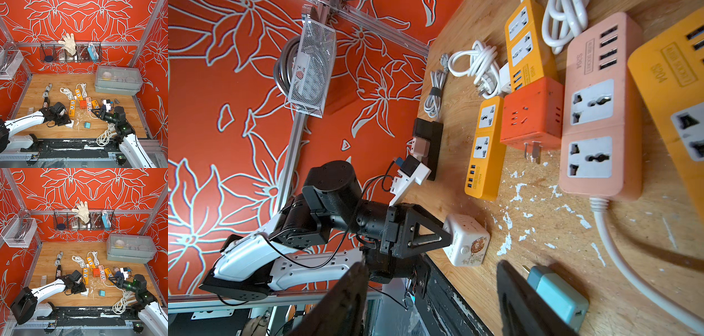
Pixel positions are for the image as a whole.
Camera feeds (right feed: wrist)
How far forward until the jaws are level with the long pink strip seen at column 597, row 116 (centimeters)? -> 10.6 cm
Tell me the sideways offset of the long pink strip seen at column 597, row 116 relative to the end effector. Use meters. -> 0.148 m right
